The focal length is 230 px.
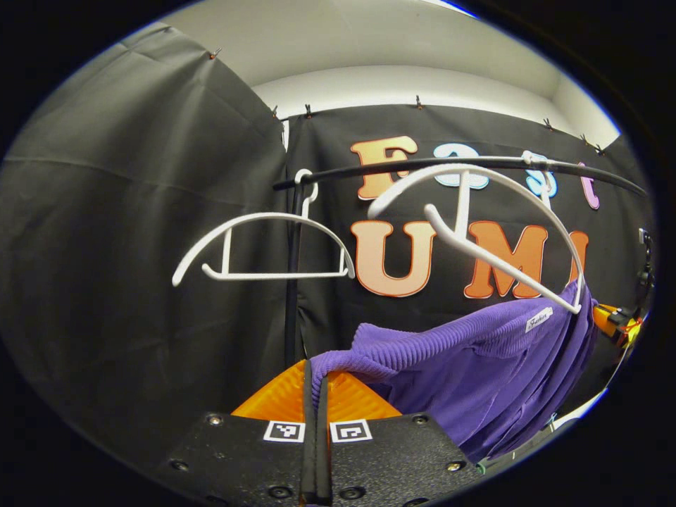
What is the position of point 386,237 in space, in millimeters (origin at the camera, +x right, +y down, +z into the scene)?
(183, -68, 836)

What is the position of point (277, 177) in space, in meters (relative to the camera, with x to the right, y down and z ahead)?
(-0.256, -0.380, 0.903)

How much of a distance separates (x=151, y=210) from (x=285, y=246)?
61.4 centimetres

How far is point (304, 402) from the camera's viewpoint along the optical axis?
0.079 meters

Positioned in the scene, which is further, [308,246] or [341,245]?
[308,246]

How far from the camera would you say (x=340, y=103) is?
98.4 centimetres

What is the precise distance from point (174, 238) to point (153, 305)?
0.173 meters

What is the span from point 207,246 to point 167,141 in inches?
12.86

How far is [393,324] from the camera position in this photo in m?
0.820

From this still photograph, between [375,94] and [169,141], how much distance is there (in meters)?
1.096

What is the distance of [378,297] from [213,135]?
856mm

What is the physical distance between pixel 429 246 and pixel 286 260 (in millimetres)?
572

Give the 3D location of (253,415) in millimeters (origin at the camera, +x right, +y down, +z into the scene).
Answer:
(-32, 75, 64)

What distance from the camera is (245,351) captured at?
1.977ft

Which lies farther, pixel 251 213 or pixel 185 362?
pixel 251 213

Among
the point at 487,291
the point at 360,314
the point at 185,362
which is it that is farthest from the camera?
the point at 360,314

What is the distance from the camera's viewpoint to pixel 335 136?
0.943 meters

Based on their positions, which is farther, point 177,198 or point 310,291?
point 310,291

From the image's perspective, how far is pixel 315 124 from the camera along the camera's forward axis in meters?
0.989

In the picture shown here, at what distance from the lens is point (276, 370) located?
29.68 inches

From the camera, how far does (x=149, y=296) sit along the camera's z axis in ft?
1.050

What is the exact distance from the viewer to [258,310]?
2.304ft

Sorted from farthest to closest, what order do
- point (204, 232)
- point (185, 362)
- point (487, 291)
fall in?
point (487, 291) > point (204, 232) > point (185, 362)
